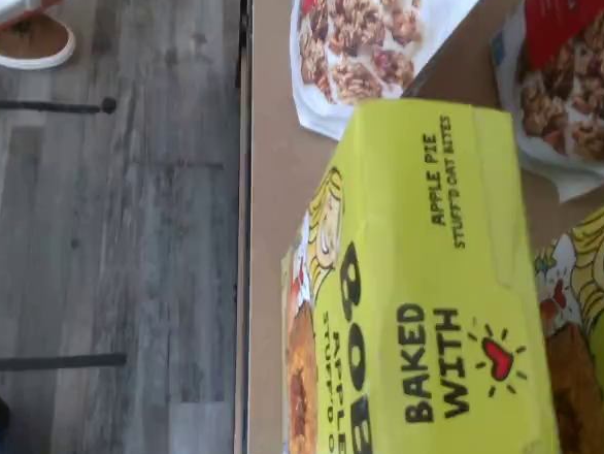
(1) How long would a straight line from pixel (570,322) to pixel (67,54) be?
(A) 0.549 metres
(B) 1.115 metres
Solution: B
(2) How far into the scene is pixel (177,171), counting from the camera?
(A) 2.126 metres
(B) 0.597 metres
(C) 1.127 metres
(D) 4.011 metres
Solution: C
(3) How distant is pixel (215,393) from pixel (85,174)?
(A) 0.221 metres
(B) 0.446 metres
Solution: B
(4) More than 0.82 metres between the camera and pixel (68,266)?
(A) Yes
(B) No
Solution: A
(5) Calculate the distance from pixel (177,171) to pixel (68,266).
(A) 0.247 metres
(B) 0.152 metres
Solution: A
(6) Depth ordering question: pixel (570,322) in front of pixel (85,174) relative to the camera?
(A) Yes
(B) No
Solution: A
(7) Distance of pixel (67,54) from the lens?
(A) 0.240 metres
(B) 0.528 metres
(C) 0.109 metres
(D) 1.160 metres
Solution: D
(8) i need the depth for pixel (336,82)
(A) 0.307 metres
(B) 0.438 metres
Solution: A
